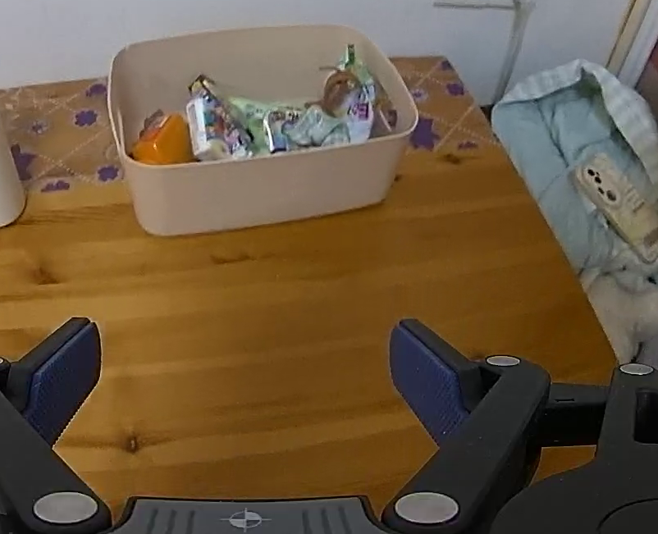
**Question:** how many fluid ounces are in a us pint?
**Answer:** 16 fluid ounces

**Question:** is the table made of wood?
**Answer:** yes, it's wooden

**Question:** dist point [148, 136] to the snack packets located at [290, 126]?
**Answer:** approximately 5.8 in

**Question:** need distance the wooden table located at [249, 287] to the beige bin located at [262, 188]
**Answer:** approximately 3.8 in

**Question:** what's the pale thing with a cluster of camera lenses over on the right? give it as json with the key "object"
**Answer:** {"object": "phone"}

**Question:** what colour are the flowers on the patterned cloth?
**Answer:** the flowers on the cloth are purple.

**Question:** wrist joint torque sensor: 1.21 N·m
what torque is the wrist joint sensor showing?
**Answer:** the wrist joint sensor is showing 1.21 N·m.

